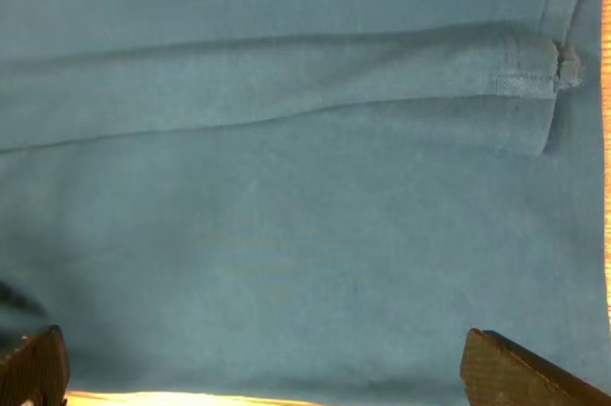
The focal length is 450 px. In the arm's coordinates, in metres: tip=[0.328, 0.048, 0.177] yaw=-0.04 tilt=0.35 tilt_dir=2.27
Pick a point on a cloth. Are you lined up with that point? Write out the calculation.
Cloth: at (225, 152)
Where the gripper would land: (349, 193)
Gap right in the image ≈ -0.081 m
Gap up in the image ≈ 0.023 m
Image right, in the arm's axes = (cos(yaw), sin(yaw)) = (cos(-0.04), sin(-0.04)) = (0.999, -0.040)
Image up, in the arm's axes = (-sin(yaw), cos(yaw)) = (0.040, 0.999)
Move = gap right * image right + gap up * image up = -0.081 * (0.999, -0.040) + 0.023 * (0.040, 0.999) = (-0.080, 0.026) m
New position = tip + move = (0.328, 0.048) + (-0.080, 0.026) = (0.248, 0.074) m
Distance to move = sqrt((-0.080)^2 + 0.026^2) = 0.084 m
Lined up (within 0.02 m)? 0.084 >= 0.02, so no
